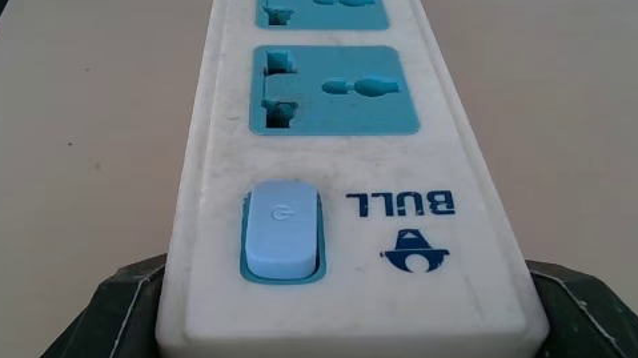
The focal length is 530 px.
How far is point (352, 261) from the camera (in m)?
0.08
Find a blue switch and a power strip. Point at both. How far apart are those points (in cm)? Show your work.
Blue switch: pixel (281, 230), depth: about 7.7 cm
Power strip: pixel (346, 277), depth: about 7.6 cm
Offset in the image plane: about 1.2 cm
Depth offset = 7.7 - 7.6 = 0.1 cm
Distance = sqrt(offset in the image plane^2 + depth offset^2) = sqrt(1.2^2 + 0.1^2) = 1.2 cm
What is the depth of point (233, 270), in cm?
7.6
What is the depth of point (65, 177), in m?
0.14
